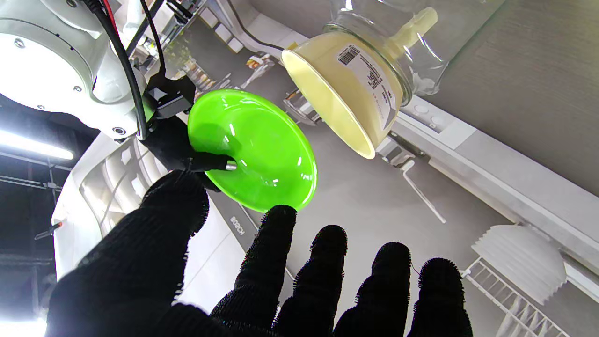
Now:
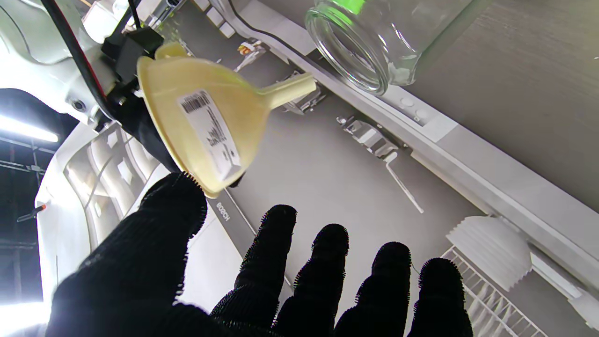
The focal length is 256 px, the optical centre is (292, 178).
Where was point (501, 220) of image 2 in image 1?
[530, 229]
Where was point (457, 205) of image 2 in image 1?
[482, 214]
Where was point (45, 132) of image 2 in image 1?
[61, 150]
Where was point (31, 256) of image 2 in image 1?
[48, 273]
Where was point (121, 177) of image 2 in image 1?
[135, 193]
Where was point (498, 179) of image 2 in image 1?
[524, 185]
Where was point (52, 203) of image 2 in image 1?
[68, 220]
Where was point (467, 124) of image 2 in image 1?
[486, 129]
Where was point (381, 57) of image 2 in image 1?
[406, 68]
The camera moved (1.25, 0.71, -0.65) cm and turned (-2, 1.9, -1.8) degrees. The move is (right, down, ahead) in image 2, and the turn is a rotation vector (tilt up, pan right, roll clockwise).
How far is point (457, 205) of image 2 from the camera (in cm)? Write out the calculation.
In image 1: (482, 214)
Lens distortion: small
Corrected for the turn = (482, 214) rotated by (2, -1.9, 1.8) degrees = (467, 210)
Disparity in x = 467 − 457 = 10 px
Pixels from centre = 467 − 292 = 175 px
Depth = (focal length × move right − pixels from centre × move ahead) / disparity = (256 × 1.25 − 175 × (-0.65)) / 10 = (320 − (-113.75)) / 10 = 433.75 / 10 = 43.4 cm
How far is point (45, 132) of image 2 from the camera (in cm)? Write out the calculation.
In image 1: (61, 150)
Lens distortion: small
Corrected for the turn = (61, 150) rotated by (2, -1.9, 1.8) degrees = (45, 132)
Disparity in x = 45 − 45 = 0 px, too small to triangulate
Estimated depth ≈ 321.7 cm
